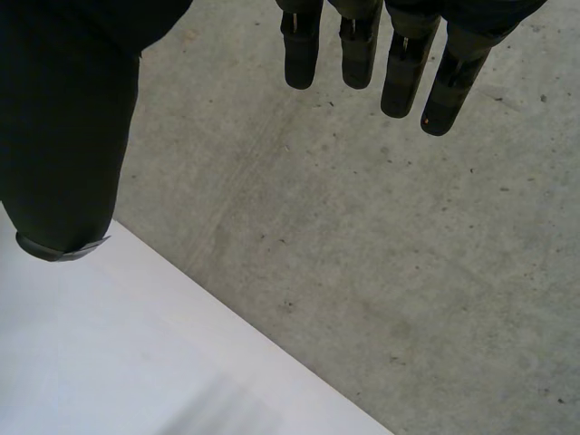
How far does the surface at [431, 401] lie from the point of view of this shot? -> 0.596 m, roughly.
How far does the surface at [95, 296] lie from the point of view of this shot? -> 0.482 m, roughly.
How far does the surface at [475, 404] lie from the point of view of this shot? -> 0.579 m, roughly.
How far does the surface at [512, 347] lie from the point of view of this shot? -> 0.566 m, roughly.
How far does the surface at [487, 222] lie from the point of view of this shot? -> 0.577 m, roughly.
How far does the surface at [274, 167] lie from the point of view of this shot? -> 0.671 m, roughly.
